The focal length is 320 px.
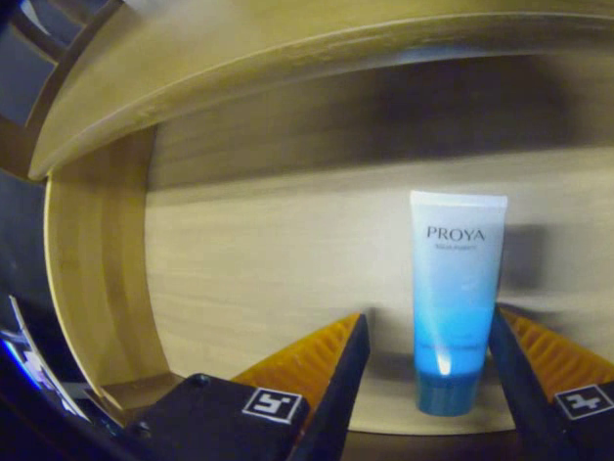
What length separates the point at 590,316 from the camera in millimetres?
109

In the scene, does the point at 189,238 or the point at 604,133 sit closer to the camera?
the point at 604,133

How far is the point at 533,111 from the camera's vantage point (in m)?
0.12

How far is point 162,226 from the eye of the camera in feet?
0.80

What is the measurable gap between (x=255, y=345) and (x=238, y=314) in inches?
1.03

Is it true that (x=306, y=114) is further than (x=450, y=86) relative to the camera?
Yes

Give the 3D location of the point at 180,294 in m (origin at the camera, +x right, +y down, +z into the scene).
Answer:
(-0.107, 0.059, 0.233)

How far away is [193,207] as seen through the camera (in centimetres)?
22.5

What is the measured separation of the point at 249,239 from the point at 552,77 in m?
0.21

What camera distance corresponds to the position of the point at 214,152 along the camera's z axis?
0.709ft

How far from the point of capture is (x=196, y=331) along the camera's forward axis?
227 mm

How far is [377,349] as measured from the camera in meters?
0.17

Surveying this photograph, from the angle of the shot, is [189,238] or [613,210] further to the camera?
[189,238]

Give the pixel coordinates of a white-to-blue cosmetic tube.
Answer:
(457, 288)

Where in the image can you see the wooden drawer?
(90, 258)

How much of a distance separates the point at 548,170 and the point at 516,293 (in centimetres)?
7.5

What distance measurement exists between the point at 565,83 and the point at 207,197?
0.24m

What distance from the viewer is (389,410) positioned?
163mm

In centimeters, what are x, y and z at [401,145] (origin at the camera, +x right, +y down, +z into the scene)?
(4.9, -5.2, 15.6)
